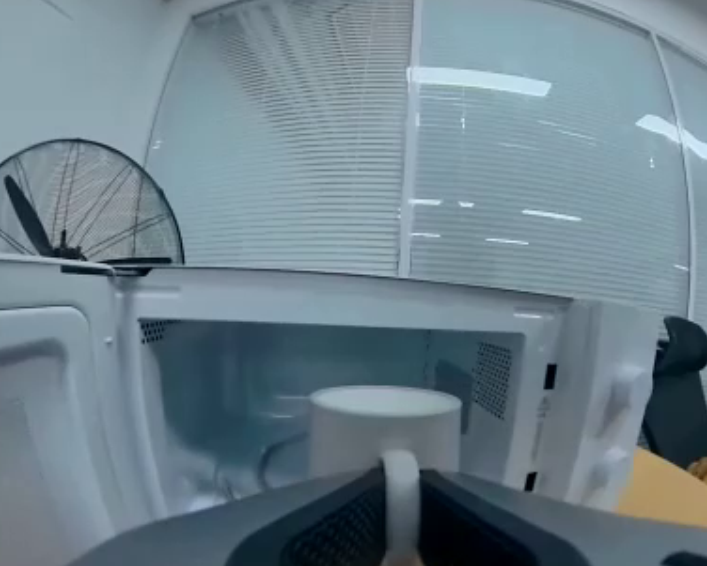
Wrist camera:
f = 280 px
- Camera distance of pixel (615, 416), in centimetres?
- It's roughly 16.0 cm from the lens.
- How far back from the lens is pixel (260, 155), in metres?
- Around 0.978 m.
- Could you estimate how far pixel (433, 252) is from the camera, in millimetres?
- 832 mm from the camera.
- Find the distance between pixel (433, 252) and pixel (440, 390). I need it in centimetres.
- Roughly 55.2 cm in a straight line.
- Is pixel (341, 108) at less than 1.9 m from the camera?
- yes
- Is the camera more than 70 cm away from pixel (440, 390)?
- no
